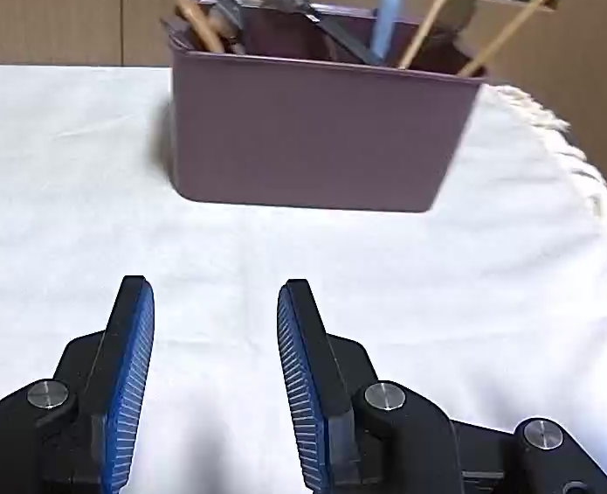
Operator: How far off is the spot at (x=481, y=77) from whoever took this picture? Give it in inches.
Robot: 11.7 inches.
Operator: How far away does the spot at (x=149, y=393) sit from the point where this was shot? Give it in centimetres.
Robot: About 23.7 centimetres from the camera.
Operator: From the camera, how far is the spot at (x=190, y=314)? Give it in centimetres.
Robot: Depth: 27.3 centimetres.
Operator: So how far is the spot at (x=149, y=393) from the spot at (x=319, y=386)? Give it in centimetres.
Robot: They're about 16.9 centimetres apart.
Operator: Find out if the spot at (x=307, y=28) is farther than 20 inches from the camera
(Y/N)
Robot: N
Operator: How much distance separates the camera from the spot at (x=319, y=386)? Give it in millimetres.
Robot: I'd estimate 91 millimetres.
